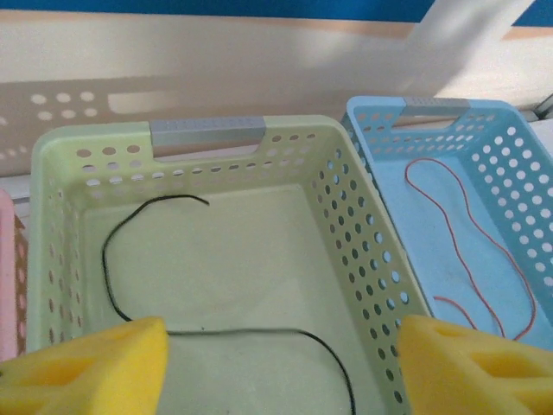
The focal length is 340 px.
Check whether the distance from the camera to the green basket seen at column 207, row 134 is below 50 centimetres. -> Yes.
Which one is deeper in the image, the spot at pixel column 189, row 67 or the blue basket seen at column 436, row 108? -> The blue basket seen at column 436, row 108.
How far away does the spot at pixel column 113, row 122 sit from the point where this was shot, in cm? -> Roughly 26.8 centimetres.
